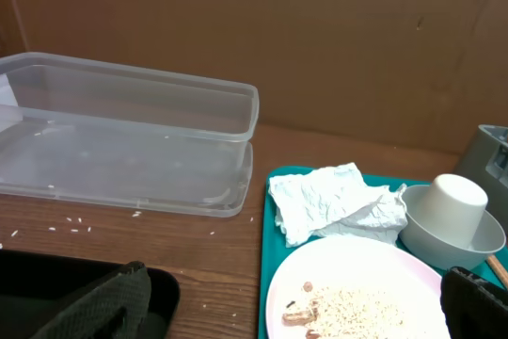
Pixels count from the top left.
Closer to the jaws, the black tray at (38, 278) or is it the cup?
the black tray
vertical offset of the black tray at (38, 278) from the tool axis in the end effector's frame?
9.9 cm down
